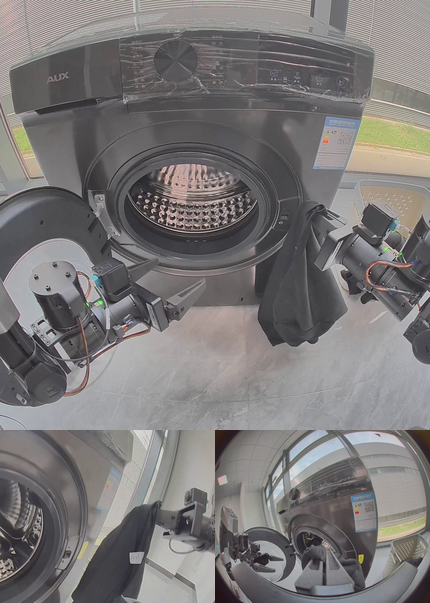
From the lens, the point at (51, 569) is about 0.30 m away.
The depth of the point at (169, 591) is 1.68 m.
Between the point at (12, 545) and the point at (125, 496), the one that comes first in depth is the point at (12, 545).
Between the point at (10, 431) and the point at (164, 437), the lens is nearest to the point at (10, 431).
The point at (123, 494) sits 1.85 m from the camera.
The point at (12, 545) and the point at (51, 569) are 0.32 m apart.
